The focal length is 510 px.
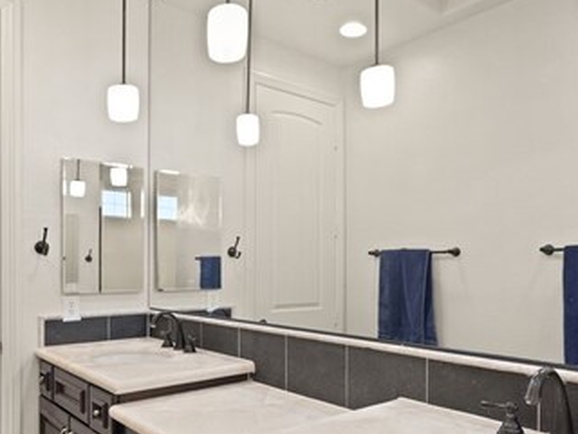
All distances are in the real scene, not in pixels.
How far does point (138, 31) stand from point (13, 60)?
0.66 m

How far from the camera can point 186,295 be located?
2.51 metres

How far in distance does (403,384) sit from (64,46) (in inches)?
87.6

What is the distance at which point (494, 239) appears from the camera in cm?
132

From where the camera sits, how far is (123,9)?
277 centimetres

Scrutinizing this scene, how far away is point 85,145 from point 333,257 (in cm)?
149

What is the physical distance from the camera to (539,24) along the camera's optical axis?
129 centimetres

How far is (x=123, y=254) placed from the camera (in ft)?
8.63

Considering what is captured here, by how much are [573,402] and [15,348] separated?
223cm

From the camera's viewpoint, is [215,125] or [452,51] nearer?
[452,51]

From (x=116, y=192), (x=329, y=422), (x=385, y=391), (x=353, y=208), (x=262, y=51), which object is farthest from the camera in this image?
(x=116, y=192)

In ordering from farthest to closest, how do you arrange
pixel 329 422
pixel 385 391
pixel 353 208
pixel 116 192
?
pixel 116 192
pixel 353 208
pixel 385 391
pixel 329 422

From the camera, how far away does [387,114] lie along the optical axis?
5.37ft

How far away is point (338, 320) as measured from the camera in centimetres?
169

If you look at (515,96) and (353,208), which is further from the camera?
(353,208)

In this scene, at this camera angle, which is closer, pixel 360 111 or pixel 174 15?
pixel 360 111

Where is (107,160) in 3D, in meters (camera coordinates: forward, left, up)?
(2.66, 0.91, 0.27)

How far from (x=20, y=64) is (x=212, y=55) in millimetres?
1038

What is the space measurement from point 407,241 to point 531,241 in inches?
14.9

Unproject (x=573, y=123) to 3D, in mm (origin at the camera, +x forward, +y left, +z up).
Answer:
(1194, -647, 205)

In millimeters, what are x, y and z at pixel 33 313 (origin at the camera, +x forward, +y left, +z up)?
(2356, 1181, -455)

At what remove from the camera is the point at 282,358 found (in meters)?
1.83

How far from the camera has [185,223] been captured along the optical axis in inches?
102
